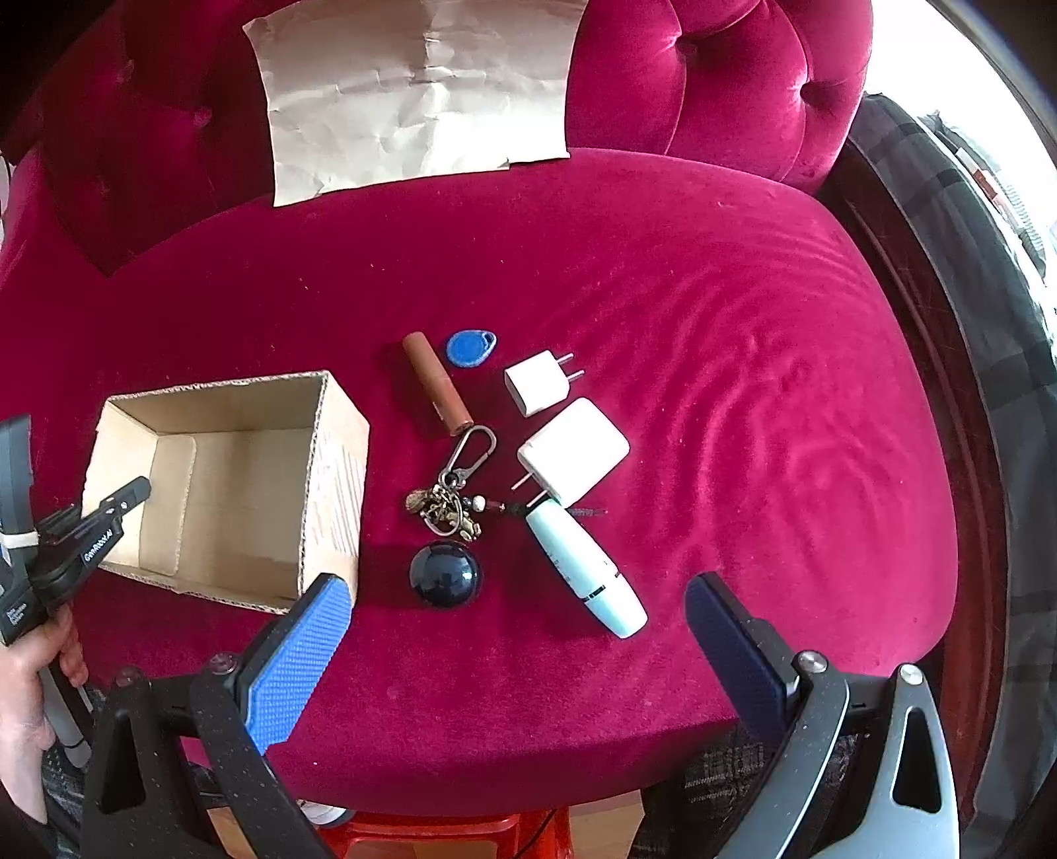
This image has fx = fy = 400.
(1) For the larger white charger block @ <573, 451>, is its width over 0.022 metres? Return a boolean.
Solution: True
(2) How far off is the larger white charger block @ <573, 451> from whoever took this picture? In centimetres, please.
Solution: I'd estimate 22.2 centimetres.
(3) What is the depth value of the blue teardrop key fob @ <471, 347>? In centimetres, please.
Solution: Its depth is about 25.8 centimetres.
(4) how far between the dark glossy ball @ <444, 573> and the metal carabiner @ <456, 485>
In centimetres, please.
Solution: Close to 6.0 centimetres.
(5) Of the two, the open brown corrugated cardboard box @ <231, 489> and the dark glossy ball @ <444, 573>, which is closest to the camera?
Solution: Closer: the dark glossy ball
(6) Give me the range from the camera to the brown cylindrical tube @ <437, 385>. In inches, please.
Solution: Around 9.5 inches.
